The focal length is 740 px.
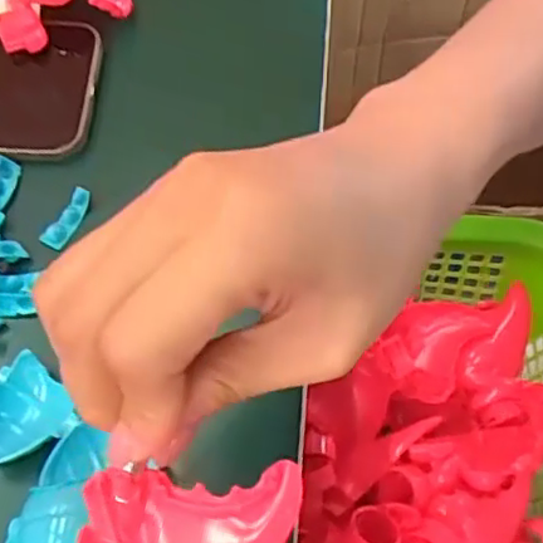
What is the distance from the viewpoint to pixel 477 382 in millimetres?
391

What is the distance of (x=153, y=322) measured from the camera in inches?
6.48

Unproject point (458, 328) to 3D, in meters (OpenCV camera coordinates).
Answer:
(0.100, 0.031, 0.396)

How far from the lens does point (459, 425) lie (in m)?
0.40

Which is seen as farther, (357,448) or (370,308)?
(357,448)

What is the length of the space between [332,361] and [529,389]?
219 mm

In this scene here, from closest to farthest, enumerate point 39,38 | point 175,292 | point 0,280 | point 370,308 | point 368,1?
point 175,292 → point 370,308 → point 0,280 → point 39,38 → point 368,1

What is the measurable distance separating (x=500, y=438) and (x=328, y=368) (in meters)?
0.23

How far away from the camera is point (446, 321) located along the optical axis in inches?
15.66

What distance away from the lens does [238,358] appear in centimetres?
19.5

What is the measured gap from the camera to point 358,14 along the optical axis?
2.652 ft

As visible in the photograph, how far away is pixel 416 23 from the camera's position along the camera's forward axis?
816mm

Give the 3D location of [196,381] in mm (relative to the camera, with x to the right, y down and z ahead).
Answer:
(-19, 29, 193)

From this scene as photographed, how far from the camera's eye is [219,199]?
16.5 cm

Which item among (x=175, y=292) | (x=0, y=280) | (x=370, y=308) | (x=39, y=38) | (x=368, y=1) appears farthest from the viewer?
(x=368, y=1)

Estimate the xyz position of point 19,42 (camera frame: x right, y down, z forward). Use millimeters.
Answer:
(-122, -111, 369)

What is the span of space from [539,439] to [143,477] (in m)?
0.22

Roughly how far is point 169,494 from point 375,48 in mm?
739

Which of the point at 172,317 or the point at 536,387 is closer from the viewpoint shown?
the point at 172,317

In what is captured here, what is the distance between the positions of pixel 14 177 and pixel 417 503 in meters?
0.24

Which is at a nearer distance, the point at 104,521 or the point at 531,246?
the point at 104,521

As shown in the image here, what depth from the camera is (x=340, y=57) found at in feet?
2.79
